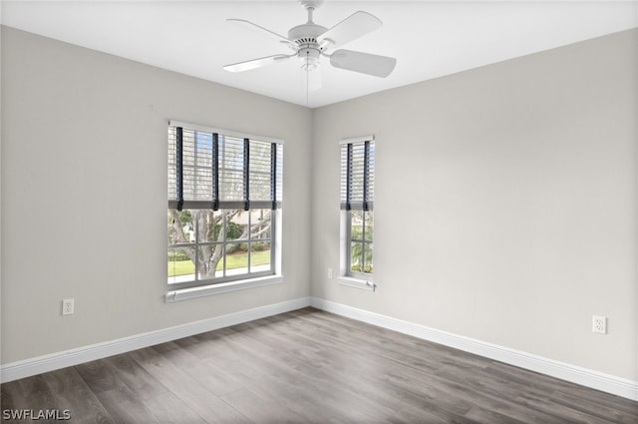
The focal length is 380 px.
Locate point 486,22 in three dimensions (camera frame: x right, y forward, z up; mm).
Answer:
(1150, 2613, 1296)

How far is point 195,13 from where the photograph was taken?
2.54 m

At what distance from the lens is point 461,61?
3299mm

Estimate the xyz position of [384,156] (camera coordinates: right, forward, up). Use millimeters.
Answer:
(715, 4184, 612)

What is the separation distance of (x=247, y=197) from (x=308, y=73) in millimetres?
1693

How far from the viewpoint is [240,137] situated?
4.18 metres

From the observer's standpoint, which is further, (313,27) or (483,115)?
(483,115)

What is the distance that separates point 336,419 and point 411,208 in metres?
2.23

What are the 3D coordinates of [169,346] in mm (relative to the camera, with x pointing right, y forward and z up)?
(-1375, 3523, -1242)

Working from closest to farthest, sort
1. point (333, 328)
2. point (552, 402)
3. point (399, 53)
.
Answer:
point (552, 402) → point (399, 53) → point (333, 328)

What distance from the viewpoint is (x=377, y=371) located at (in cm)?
305

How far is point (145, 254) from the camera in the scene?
3.49 meters

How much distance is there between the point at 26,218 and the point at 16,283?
480 millimetres

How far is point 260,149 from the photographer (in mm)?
4445

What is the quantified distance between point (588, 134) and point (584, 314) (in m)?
1.35

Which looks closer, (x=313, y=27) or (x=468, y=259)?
(x=313, y=27)

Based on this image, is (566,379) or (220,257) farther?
(220,257)

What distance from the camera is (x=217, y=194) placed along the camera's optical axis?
398cm

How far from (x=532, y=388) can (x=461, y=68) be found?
2694 millimetres

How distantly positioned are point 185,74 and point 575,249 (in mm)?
3724

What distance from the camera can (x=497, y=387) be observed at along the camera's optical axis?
9.18 ft

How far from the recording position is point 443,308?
3.69 meters

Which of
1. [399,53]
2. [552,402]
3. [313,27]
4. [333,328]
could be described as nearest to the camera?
[313,27]
